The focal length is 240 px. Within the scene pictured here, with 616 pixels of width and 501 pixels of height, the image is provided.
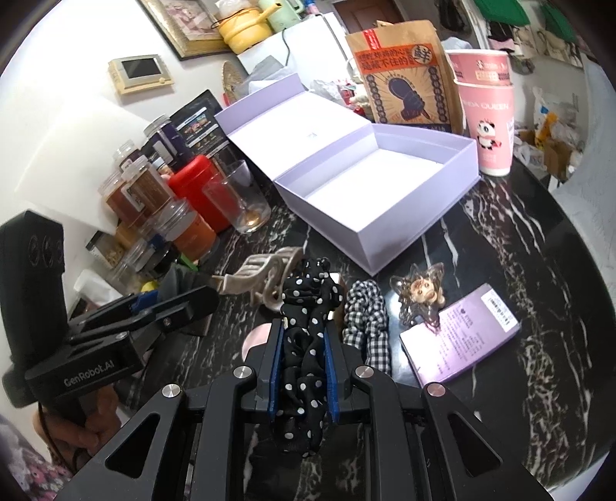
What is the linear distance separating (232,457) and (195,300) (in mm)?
106

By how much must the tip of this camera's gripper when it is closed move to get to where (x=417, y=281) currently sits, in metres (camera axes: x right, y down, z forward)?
(0.085, -0.023, 0.034)

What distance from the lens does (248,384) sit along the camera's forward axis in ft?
0.240

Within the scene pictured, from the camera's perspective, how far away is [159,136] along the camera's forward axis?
333mm

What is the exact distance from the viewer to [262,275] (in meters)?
0.231

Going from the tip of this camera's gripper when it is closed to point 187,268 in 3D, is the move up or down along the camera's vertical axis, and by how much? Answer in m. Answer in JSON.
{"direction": "up", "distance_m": 0.033}

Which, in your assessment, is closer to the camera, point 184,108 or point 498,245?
point 498,245

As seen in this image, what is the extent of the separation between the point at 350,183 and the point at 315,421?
0.350m

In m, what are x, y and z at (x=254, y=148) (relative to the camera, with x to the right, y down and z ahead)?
(-0.094, -0.219, 0.408)

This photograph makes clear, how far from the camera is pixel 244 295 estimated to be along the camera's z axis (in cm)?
30.3

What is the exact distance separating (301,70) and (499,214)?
1071 mm

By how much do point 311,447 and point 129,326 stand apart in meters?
0.104

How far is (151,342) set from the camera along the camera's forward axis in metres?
0.099

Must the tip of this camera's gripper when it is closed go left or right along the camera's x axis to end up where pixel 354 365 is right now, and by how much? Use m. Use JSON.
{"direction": "right", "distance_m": 0.018}

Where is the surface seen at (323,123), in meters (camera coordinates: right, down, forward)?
(0.039, -0.265, 0.394)

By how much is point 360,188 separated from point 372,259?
0.167 m

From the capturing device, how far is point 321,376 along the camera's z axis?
0.304 ft

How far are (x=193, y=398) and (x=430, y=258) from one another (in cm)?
22.8

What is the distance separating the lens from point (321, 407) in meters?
0.083

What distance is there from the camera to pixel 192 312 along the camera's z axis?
12.8cm

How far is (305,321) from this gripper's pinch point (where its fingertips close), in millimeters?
24

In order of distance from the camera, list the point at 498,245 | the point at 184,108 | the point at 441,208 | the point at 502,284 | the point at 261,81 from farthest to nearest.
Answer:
the point at 261,81
the point at 184,108
the point at 441,208
the point at 498,245
the point at 502,284

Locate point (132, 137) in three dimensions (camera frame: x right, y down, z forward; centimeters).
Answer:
(-41.1, -30.1, 40.0)

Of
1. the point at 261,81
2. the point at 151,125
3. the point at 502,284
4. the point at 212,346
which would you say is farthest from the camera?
the point at 261,81

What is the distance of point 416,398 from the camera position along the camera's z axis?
6.5 centimetres

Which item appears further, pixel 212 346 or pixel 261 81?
pixel 261 81

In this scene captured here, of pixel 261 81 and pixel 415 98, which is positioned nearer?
pixel 415 98
